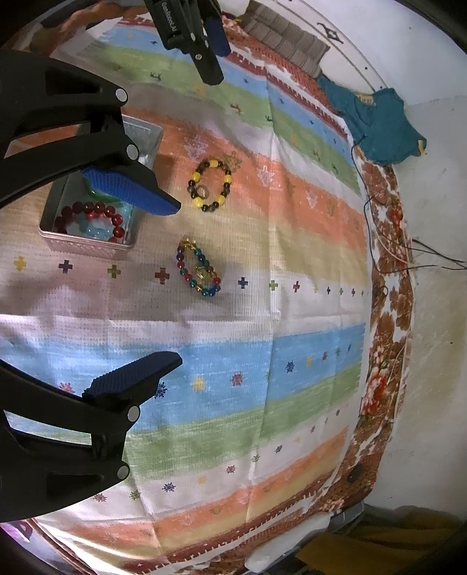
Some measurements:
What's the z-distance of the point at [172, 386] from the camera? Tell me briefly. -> Estimated at 253 mm.
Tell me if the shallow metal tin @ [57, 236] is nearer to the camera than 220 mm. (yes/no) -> Yes.
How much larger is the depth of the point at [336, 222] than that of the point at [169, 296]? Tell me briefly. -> Roughly 213 mm.
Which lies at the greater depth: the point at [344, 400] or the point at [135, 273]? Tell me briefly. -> It would be the point at [344, 400].
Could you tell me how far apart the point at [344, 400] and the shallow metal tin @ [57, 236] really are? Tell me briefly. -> They're about 686 mm apart.
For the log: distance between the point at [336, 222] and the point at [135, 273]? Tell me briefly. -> About 448 mm.
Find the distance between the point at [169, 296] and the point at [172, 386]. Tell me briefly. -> Approximately 115 mm.
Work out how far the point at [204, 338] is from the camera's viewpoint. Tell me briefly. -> The depth is 280 mm.
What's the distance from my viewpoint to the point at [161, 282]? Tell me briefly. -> Roughly 252 mm.
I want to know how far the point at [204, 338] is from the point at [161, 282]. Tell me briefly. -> My estimate is 90 mm.
